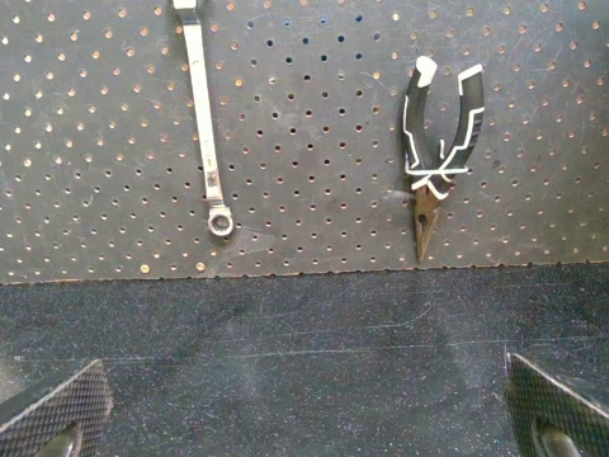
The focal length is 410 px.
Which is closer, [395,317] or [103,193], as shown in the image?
[395,317]

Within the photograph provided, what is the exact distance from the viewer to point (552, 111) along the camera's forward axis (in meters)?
0.316

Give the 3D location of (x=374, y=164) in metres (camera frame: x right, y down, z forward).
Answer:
(0.057, -0.052, 0.334)

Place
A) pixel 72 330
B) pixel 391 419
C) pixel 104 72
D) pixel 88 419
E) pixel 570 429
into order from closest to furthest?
pixel 570 429
pixel 88 419
pixel 391 419
pixel 104 72
pixel 72 330

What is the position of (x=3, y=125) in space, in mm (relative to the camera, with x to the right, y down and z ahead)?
(-241, -83, 321)

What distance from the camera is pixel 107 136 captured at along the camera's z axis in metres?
0.325

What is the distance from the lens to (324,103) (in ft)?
1.028

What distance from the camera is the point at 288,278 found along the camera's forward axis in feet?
1.228

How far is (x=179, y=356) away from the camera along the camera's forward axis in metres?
0.301

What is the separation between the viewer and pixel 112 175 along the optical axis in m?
0.338

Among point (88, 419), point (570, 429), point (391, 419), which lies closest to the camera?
point (570, 429)

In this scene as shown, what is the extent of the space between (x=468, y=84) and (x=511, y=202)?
0.124 m

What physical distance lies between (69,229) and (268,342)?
0.208m

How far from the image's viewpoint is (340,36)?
0.294 m

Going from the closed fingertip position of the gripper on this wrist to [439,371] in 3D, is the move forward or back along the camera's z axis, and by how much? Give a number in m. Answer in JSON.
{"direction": "forward", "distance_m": 0.182}

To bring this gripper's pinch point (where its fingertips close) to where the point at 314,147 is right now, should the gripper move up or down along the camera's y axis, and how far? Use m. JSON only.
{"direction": "up", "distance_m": 0.100}

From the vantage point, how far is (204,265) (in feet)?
1.231

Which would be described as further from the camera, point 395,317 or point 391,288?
point 391,288

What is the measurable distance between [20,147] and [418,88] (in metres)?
0.316

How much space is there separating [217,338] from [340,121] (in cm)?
19.2

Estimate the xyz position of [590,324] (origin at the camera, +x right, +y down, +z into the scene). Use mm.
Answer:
(214, 72, 309)

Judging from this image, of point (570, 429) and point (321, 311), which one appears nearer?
point (570, 429)

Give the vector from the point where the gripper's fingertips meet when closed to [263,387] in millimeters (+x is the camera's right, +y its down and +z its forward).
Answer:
(-26, 70, 177)

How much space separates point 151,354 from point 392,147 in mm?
243

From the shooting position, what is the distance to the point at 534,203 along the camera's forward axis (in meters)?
0.349

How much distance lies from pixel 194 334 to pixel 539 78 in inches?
12.76

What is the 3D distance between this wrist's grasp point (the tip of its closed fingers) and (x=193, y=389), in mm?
205
